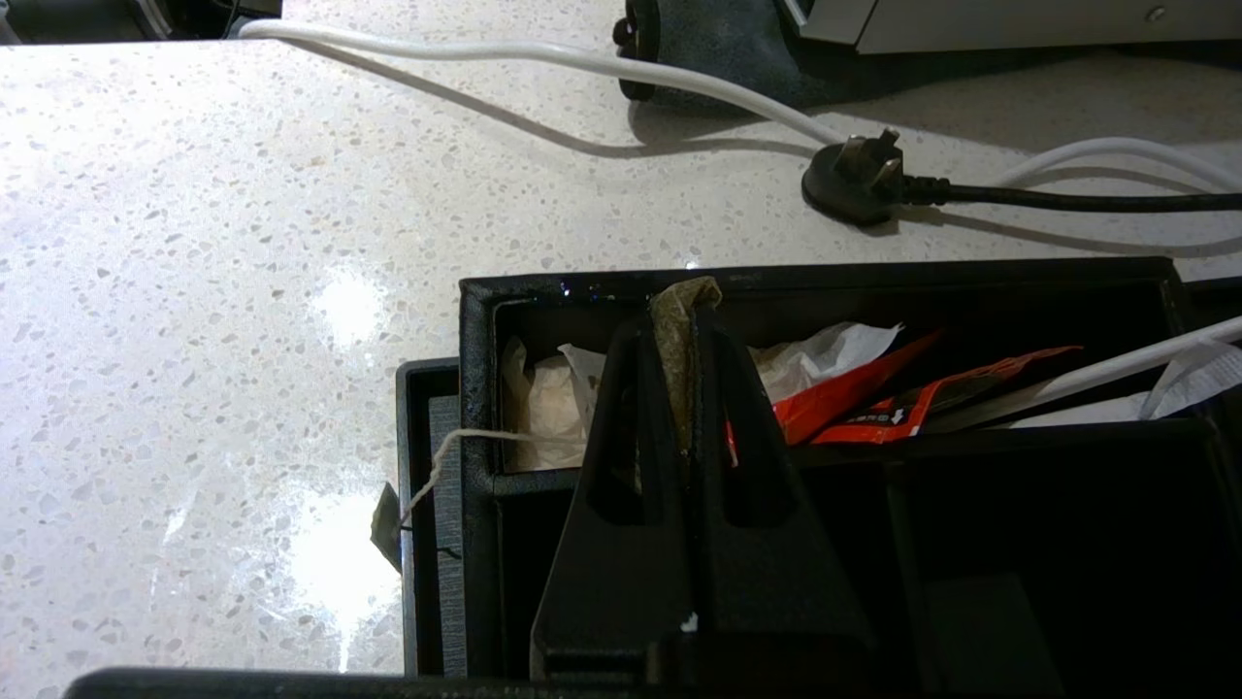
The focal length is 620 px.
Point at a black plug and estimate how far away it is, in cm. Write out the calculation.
Location: (851, 181)
Edges: (802, 192), (902, 172)
Size in pixels = sqrt((902 - 802)^2 + (192 - 172)^2) = 102 px
True size ≈ 4.0 cm
Depth = focal length * true size / size in pixels = 620 * 4.0 / 102 = 24.3 cm
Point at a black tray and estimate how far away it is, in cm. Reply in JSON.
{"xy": [1114, 491], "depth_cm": 14.6}
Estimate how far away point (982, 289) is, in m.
0.136
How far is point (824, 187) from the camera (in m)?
0.258
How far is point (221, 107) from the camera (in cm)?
25.5
